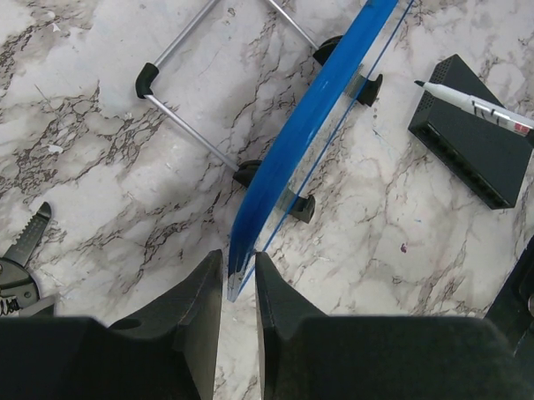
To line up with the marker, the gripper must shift right.
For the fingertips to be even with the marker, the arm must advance 0.11 meters.
